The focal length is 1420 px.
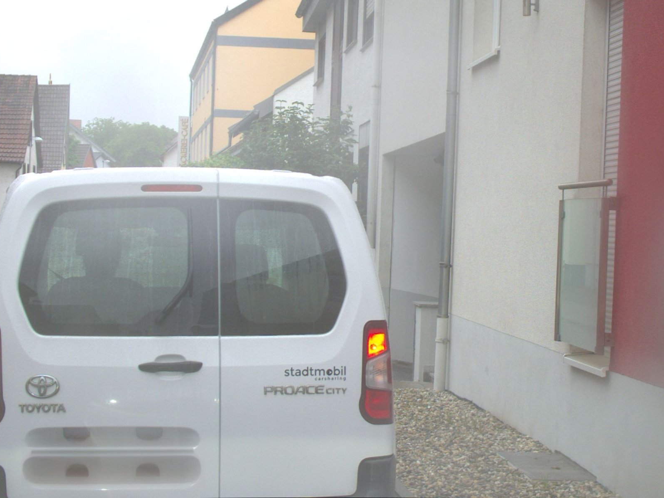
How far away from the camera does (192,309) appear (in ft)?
18.2

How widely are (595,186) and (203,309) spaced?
446 centimetres

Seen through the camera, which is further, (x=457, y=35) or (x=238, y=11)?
(x=238, y=11)

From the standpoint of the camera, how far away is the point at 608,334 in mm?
8413

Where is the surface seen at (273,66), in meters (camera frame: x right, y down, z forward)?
(-2.24, -6.93, 54.22)

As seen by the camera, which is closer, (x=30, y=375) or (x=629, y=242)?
(x=30, y=375)

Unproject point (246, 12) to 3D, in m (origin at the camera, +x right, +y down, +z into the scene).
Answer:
(-3.27, -8.94, 54.07)

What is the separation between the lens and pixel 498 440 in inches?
420

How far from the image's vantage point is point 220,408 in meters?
5.47

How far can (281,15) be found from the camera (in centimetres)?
5418

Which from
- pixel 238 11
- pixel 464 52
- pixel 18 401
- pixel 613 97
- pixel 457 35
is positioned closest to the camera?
pixel 18 401

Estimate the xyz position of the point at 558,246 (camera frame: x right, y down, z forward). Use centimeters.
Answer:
(163, -2, 1023)

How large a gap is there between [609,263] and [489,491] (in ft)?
5.09

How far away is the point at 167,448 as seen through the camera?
544cm

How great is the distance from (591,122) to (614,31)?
61 cm

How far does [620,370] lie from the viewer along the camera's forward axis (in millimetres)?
8851

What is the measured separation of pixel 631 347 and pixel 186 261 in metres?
3.74

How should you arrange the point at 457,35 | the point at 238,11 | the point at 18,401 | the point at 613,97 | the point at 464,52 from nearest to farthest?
the point at 18,401 → the point at 613,97 → the point at 464,52 → the point at 457,35 → the point at 238,11

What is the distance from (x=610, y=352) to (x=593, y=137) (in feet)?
5.49

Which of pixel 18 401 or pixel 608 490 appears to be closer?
pixel 18 401

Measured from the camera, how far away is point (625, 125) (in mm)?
9216

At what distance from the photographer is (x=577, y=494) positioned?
856 centimetres

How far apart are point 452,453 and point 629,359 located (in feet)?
6.85
